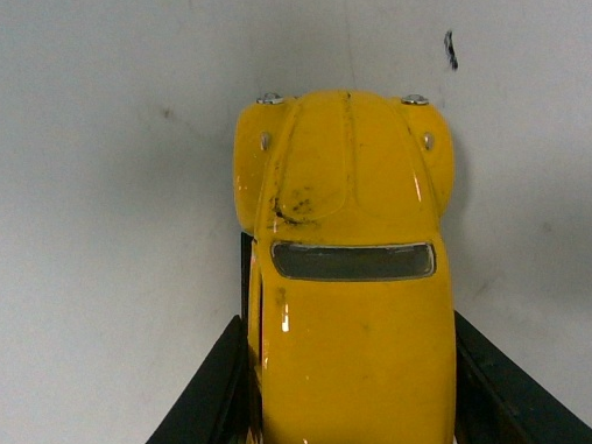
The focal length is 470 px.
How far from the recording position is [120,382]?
0.111 metres

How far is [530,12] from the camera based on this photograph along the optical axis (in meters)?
0.121

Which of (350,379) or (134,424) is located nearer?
(350,379)

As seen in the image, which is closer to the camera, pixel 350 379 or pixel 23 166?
pixel 350 379

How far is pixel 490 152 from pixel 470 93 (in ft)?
0.052

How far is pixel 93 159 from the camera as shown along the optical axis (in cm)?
11.3

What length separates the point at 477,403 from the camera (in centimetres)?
7.5

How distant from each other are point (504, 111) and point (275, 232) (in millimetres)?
74

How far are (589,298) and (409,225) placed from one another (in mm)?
66

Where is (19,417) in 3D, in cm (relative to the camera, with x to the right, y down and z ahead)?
(-6.7, 4.8, 11.0)

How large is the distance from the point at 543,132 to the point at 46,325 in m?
0.134

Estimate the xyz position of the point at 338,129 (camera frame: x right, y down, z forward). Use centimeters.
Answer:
(0.8, -1.8, 9.0)

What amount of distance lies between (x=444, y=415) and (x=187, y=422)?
0.043 metres

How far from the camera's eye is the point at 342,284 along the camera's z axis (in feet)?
0.263

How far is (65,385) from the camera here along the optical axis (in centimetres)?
11.0

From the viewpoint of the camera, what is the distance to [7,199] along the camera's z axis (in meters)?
0.111

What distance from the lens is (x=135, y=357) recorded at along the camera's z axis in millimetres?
111

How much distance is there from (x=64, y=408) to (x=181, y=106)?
3.11 inches

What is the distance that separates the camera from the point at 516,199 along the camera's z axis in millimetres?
119

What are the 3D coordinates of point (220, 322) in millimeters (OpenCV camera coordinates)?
(-18, 24, 111)

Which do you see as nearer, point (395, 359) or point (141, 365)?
point (395, 359)
